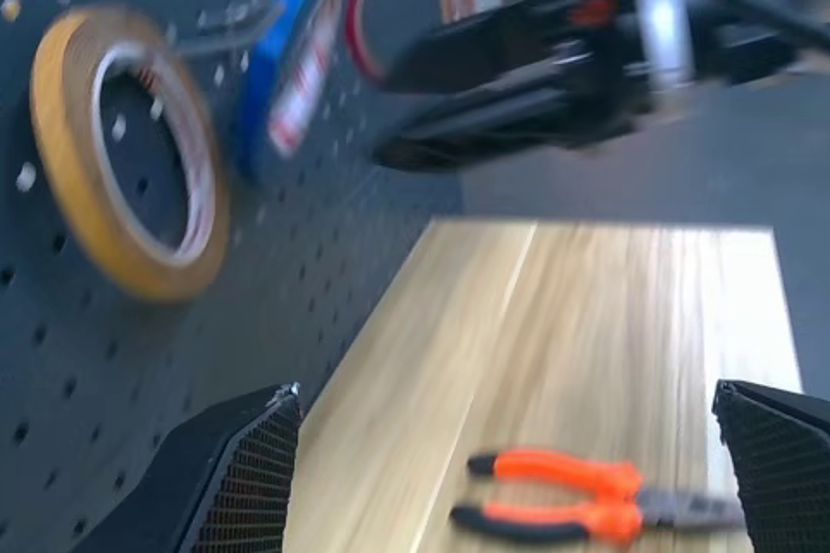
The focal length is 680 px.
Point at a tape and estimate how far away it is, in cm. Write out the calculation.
Pixel: (95, 45)
Endpoints: (83, 11), (178, 299)
Size in pixels = sqrt((178 - 83)^2 + (299 - 11)^2) = 303 px
Real size: about 9.2 cm
Distance from the camera = focal length * real size / size in pixels = 680 * 9.2 / 303 = 20.6 cm
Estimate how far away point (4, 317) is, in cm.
20.5
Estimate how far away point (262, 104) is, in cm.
29.3
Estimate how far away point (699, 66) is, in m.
0.219
